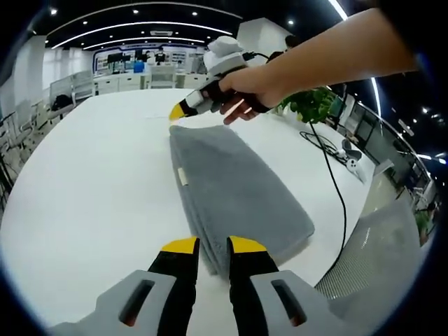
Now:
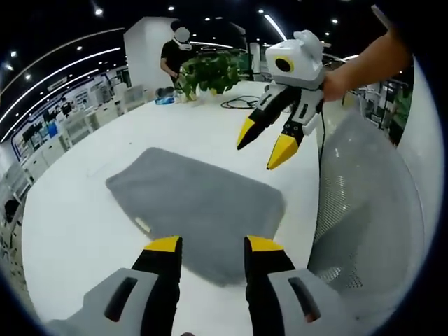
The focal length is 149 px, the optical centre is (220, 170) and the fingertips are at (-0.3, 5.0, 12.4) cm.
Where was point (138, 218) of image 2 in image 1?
[181, 169]
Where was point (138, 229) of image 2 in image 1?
[174, 179]
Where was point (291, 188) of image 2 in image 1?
[322, 232]
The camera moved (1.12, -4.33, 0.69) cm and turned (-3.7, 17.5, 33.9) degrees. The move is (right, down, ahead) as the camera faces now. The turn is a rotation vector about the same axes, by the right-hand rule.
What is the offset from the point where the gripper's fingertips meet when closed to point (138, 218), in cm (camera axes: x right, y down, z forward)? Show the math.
Match in image 1: (181, 169)
Lens distortion: too large to triangulate
Depth by eye ~ 23.8 cm
Right of the camera ~ -15.3 cm
Down from the camera ~ 8.9 cm
From the fingertips = (right, down, depth) - fingertips = (-15.3, 8.9, 23.8) - (-0.3, 5.0, 12.4) = (-15.0, 3.9, 11.4) cm
Between the fingers? no
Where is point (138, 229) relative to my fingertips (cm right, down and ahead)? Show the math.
Match in image 1: (174, 179)
Lens distortion: too large to triangulate
Depth by eye ~ 22.0 cm
Right of the camera ~ -14.5 cm
Down from the camera ~ 10.4 cm
From the fingertips = (right, down, depth) - fingertips = (-14.5, 10.4, 22.0) - (-0.3, 5.0, 12.4) = (-14.2, 5.4, 9.6) cm
Between the fingers? no
